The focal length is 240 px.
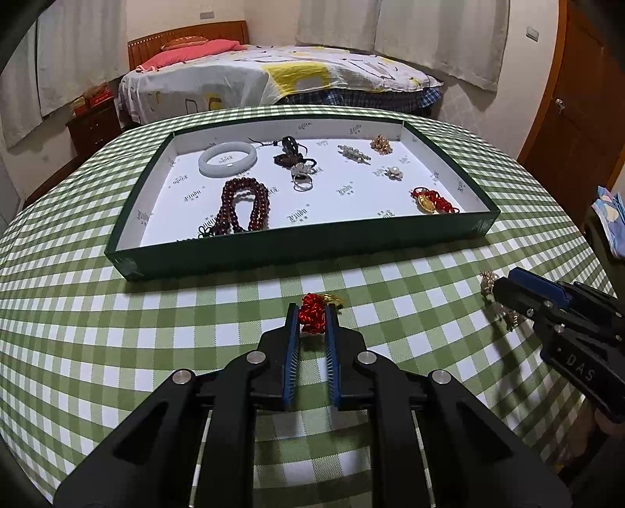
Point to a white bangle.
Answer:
[227, 159]

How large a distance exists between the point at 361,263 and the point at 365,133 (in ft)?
0.76

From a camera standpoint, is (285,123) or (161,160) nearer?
(161,160)

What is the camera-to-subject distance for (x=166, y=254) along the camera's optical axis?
134mm

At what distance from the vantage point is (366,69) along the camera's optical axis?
0.79m

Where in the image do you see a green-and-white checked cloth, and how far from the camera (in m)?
(391, 313), 0.150 m

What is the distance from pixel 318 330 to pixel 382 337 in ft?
0.15

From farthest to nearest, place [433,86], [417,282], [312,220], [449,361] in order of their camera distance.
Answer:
[433,86]
[312,220]
[417,282]
[449,361]

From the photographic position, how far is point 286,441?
0.10 meters

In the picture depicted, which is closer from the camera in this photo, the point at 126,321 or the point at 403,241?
the point at 126,321

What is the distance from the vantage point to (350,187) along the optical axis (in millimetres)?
233

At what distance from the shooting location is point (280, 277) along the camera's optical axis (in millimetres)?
163

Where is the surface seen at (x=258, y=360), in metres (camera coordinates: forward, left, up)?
(0.077, 0.019, -0.037)

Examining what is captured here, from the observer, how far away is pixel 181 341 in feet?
0.41

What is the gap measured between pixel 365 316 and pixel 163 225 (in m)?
0.18

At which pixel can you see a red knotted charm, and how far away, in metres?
(313, 309), 0.123 metres

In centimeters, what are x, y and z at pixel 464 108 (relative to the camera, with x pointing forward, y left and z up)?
(120.8, -105.5, 100.6)

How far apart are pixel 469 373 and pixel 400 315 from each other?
6.7 cm

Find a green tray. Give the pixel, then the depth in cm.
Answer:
(274, 254), 15.8 cm

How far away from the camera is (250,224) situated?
179 millimetres

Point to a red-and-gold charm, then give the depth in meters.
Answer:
[432, 201], 0.219 meters

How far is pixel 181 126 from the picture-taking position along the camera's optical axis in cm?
39.7

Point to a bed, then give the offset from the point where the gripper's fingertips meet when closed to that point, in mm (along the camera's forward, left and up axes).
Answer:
[274, 78], offset (324, 91, 444)
